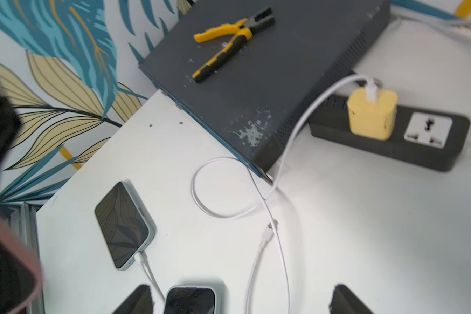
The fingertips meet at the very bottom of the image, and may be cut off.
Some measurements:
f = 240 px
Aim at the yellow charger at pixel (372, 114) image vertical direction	Up
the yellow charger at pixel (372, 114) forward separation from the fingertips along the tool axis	17.0 centimetres
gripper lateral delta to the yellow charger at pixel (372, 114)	13.1 centimetres right
